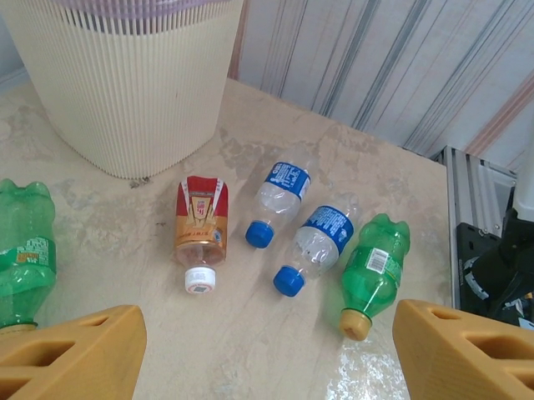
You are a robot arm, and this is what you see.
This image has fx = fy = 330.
### When adding a border on one side to centre the green bottle at (374,267), which side gets the border, right or left?
right

### From the camera's viewpoint, on which side of the green bottle at (374,267) is the red-labelled bottle at (200,221) located: right or left?
left

